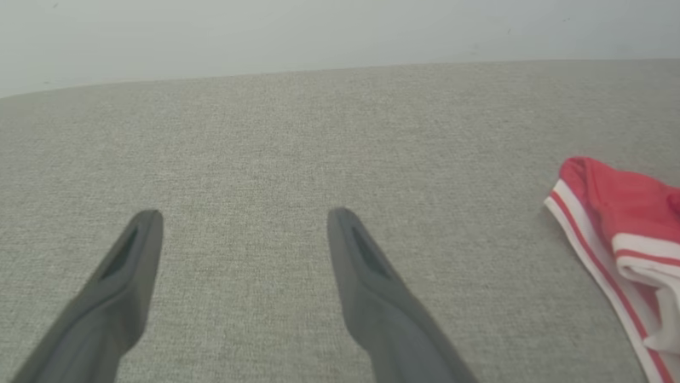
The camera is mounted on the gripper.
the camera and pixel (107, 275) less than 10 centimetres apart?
Yes
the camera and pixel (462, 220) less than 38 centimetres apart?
Yes
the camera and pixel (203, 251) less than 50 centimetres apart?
Yes
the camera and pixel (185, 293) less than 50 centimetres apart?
Yes
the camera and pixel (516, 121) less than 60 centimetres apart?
Yes
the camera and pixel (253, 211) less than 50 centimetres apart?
Yes
